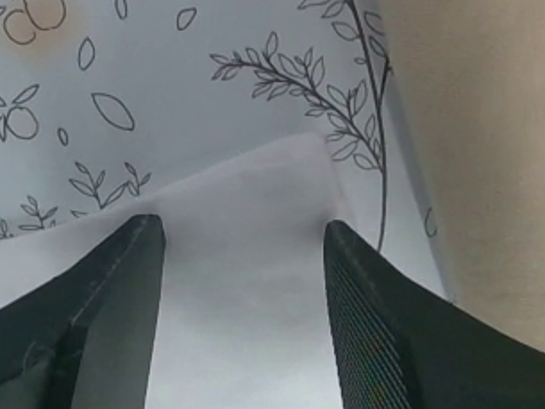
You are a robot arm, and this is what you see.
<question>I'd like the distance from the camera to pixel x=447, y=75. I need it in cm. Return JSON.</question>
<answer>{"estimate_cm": 12.4}</answer>
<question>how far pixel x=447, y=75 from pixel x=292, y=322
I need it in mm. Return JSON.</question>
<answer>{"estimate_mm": 70}</answer>
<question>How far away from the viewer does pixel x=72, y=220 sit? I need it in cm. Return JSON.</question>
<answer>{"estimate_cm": 15.0}</answer>
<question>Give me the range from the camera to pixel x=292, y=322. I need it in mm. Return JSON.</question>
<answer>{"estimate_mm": 165}</answer>
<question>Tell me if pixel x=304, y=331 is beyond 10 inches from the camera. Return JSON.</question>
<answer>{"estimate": false}</answer>
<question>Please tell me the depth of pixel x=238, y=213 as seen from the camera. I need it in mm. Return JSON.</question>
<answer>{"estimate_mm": 153}</answer>
